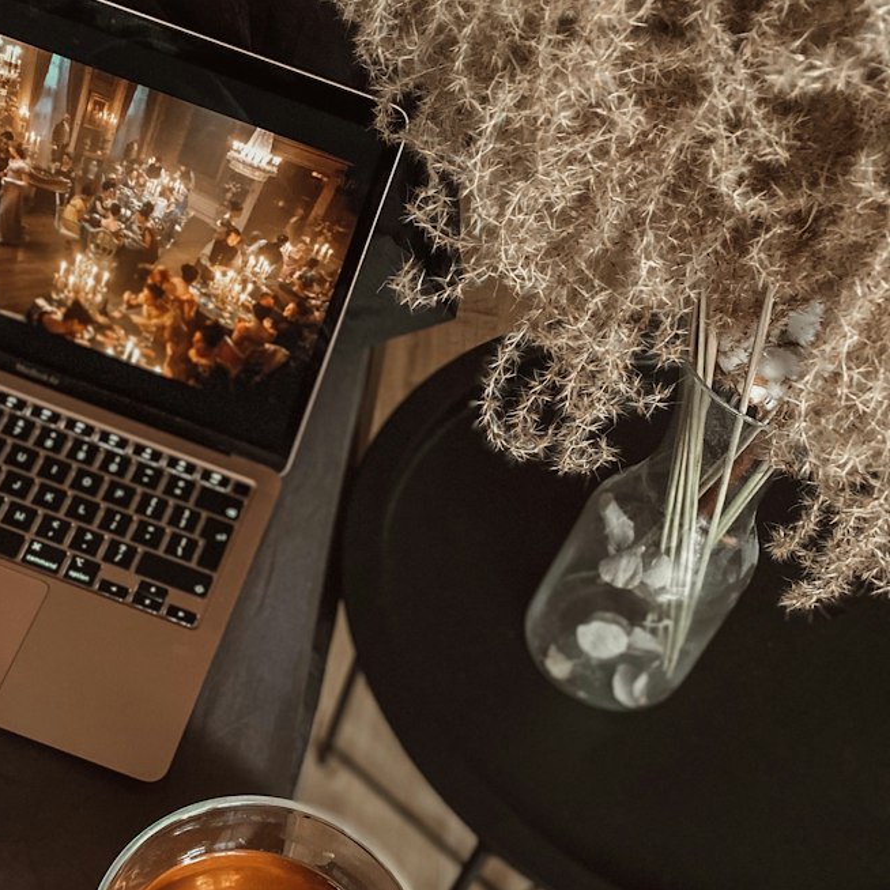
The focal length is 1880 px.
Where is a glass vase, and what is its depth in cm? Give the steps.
Pixel: (653, 559)
Opposite edges: (577, 697), (736, 411)
Apparent span = √((736 − 577)² + (697 − 411)²) = 327 px
Real span ≈ 13.8 cm
Depth = focal length × real span ÷ apparent span = 1880 × 13.8 ÷ 327 = 79.3 cm
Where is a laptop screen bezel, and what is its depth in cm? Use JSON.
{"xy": [123, 57], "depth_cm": 79.2}
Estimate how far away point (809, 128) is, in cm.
57.0
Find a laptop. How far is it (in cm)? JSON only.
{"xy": [45, 330], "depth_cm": 90.2}
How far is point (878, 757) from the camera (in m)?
0.885
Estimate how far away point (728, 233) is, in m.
0.596
